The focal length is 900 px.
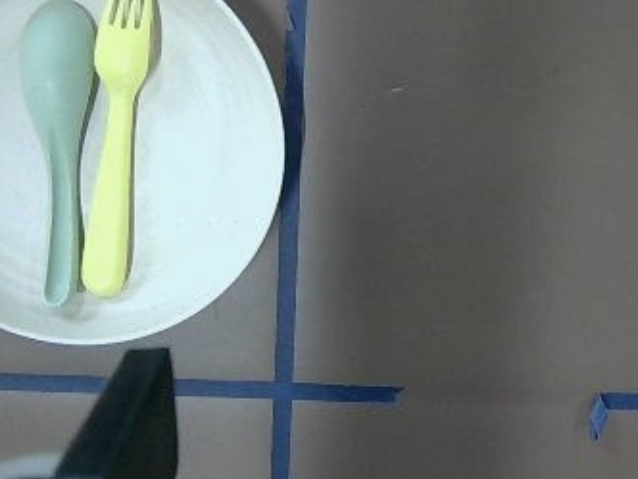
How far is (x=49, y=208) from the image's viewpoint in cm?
46.6

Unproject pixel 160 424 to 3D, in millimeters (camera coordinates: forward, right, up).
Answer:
(141, -24, -28)

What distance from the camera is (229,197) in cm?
45.7

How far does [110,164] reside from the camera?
44.7cm

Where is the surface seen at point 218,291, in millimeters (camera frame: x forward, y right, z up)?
(456, -50, -25)

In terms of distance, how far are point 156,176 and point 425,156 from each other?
136mm

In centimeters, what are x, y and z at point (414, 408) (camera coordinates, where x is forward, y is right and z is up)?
(49.0, 5.1, -9.0)

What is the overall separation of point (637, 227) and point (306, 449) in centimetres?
21.2

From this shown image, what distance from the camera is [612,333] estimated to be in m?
0.473

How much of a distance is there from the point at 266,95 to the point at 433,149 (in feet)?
0.289

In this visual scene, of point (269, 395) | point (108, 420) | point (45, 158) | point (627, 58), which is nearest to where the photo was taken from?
point (108, 420)

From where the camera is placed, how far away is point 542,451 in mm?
494

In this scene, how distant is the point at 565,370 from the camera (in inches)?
18.89

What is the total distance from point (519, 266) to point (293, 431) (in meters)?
0.151

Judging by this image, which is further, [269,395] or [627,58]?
[269,395]

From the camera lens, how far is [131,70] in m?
0.429

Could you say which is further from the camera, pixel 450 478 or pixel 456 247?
pixel 450 478

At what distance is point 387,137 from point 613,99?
0.115 m

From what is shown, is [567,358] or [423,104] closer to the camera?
[423,104]

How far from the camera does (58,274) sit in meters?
0.463

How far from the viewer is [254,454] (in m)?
0.503

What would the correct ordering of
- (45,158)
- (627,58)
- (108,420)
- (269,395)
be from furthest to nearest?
(269,395), (45,158), (627,58), (108,420)

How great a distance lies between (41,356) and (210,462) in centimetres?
10.7
